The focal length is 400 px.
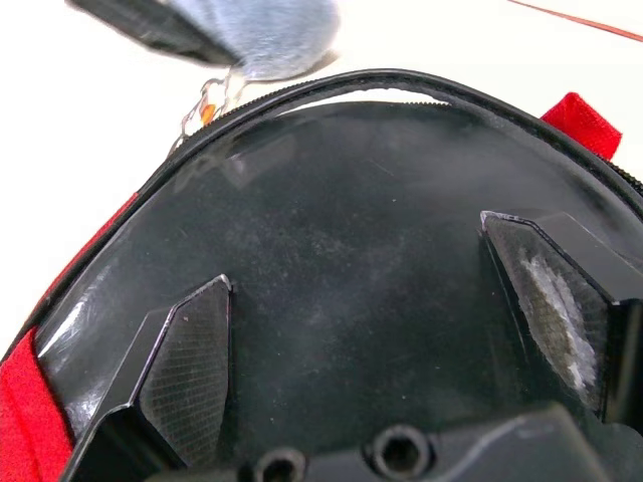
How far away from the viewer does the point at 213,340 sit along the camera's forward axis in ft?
0.31

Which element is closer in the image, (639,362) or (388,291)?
(639,362)

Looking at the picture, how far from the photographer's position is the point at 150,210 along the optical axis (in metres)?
0.12

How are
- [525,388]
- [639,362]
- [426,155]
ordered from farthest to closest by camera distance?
1. [426,155]
2. [525,388]
3. [639,362]

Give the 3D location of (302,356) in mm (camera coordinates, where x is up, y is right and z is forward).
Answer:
(-29, -3, 97)

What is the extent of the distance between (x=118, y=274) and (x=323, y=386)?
6.7cm

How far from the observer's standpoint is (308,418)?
3.57 inches

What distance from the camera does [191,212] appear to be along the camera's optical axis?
12.3 cm

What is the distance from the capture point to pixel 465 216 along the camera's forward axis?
109 mm

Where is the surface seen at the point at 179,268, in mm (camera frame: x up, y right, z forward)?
(-8, -39, 114)

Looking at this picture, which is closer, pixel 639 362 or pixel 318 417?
pixel 639 362

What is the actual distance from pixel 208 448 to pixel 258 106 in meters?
0.10

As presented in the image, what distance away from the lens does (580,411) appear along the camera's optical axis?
0.237 feet

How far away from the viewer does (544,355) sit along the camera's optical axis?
86mm

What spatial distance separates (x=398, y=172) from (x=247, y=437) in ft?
0.27

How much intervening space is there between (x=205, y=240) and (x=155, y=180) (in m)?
0.03

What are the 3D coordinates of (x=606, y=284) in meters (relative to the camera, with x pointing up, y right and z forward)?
(-0.007, 0.046, 0.062)

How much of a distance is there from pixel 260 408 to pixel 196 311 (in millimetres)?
28

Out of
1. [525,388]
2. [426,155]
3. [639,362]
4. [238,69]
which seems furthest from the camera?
[238,69]

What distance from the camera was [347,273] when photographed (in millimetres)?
107

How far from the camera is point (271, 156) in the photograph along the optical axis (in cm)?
13.1

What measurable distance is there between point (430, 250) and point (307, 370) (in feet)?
0.15
